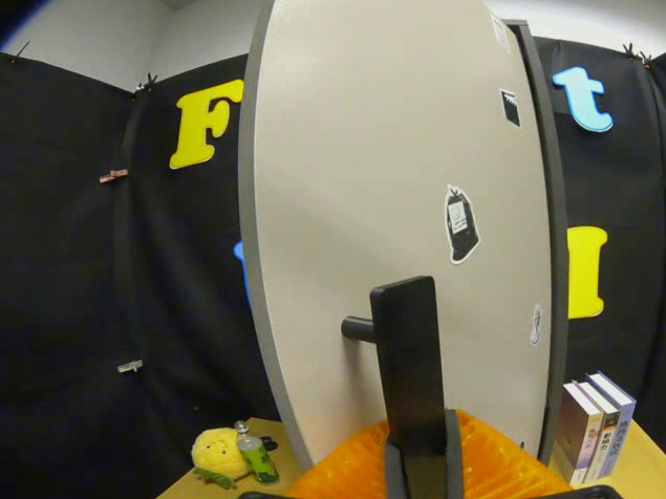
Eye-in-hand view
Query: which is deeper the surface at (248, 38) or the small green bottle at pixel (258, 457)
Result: surface at (248, 38)
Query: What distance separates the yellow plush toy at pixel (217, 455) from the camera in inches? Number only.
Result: 23.5
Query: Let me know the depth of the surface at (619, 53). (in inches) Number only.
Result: 27.3
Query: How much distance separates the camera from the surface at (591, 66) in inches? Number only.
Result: 28.7
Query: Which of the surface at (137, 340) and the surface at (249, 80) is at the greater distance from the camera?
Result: surface at (137, 340)
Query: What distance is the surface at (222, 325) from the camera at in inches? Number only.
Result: 36.6
